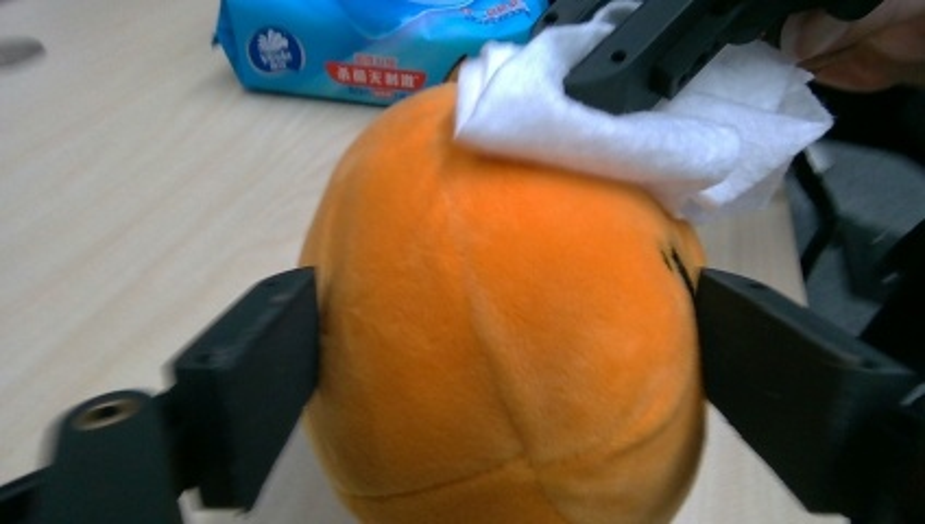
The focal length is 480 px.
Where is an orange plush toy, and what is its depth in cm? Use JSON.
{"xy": [505, 409], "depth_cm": 7.4}
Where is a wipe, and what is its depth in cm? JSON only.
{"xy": [714, 143], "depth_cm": 9.7}
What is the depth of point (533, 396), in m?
0.081
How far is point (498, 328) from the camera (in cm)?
7.5
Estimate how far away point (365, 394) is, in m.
0.080
